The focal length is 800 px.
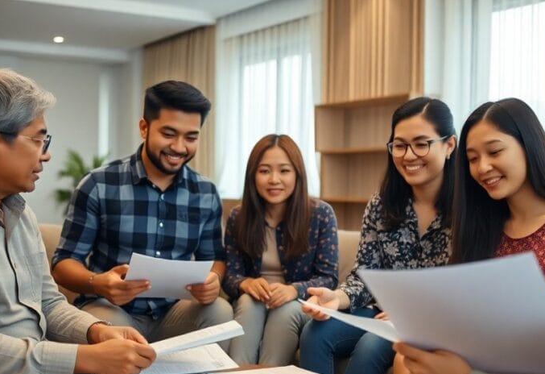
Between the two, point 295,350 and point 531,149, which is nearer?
point 531,149

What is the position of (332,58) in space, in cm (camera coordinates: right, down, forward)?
(51, -109, 680)

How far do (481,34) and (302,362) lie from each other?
11.6ft

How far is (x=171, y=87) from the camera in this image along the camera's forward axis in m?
2.90

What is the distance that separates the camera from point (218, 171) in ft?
27.7

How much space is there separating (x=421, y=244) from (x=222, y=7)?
5.68 meters

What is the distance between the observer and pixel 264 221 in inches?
124

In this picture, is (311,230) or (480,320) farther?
(311,230)

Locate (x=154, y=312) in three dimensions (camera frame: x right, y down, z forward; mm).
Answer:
(-430, 458, 2921)

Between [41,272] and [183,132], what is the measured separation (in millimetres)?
1010

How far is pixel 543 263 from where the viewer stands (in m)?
2.04

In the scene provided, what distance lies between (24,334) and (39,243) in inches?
10.4

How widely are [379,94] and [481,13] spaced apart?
3.58 feet

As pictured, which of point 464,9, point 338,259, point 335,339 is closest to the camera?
point 335,339

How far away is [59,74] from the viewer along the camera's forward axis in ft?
34.3

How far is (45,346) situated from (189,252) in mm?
1387

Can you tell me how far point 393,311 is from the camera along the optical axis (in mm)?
1203

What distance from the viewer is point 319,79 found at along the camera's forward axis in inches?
275

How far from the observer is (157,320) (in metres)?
2.93

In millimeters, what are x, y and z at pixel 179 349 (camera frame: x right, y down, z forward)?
(-205, 357, 1752)

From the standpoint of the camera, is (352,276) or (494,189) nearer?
(494,189)

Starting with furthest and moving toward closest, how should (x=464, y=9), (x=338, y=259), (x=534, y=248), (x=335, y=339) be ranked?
(x=464, y=9)
(x=338, y=259)
(x=335, y=339)
(x=534, y=248)

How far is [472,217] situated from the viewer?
2.20 meters
